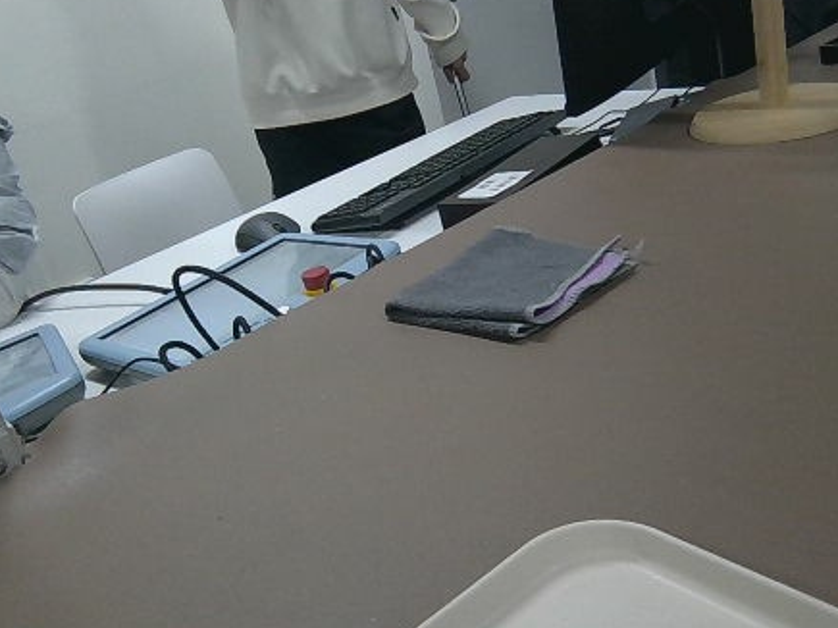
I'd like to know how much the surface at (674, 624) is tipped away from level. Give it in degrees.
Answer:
1°
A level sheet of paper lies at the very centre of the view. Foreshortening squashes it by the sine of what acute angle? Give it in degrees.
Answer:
23°
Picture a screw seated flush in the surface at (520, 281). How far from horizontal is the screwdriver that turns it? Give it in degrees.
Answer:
90°
